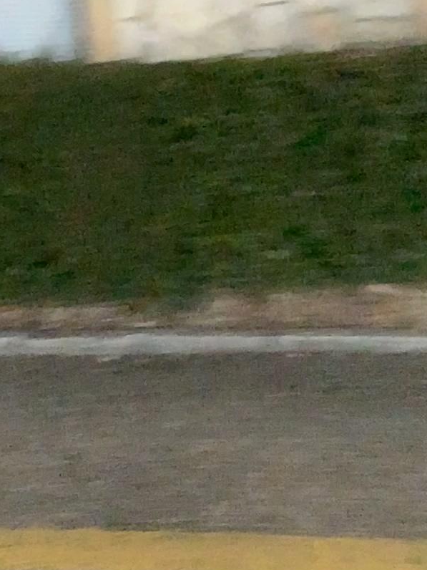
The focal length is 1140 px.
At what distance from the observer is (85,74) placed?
3.21 metres

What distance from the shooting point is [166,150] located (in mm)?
3249

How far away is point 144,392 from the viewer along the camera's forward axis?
10.2ft

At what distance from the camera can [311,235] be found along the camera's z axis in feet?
10.8

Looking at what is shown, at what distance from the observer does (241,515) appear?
2560mm

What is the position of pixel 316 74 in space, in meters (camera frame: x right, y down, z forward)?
(0.28, -0.58, 3.14)

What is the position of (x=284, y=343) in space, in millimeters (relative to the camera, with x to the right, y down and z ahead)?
(204, 168, 3344)

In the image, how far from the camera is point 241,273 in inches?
133

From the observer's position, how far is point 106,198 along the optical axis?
3.31 metres

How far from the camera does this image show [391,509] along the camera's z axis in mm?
2556

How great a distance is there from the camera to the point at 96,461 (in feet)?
9.17
